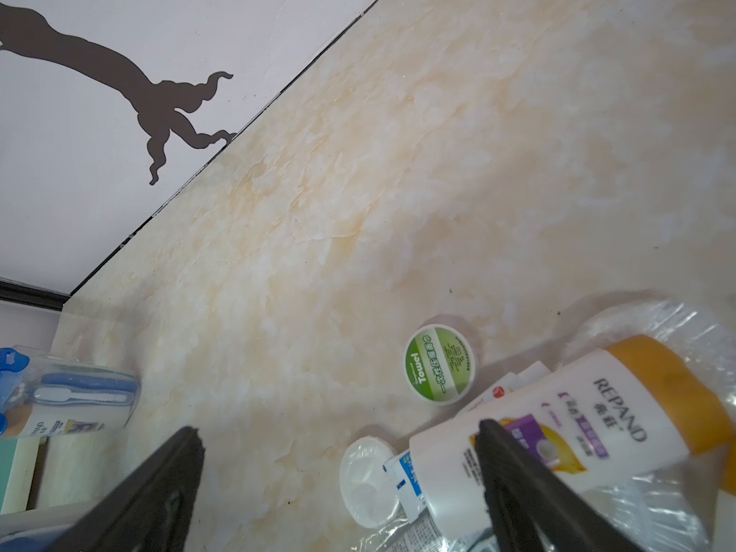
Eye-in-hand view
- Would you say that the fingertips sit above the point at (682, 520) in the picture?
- yes
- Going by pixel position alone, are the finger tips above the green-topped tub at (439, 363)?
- no
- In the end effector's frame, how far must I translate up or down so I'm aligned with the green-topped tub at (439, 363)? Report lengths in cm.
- 5.7 cm down
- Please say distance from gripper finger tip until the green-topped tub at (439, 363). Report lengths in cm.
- 12.8 cm
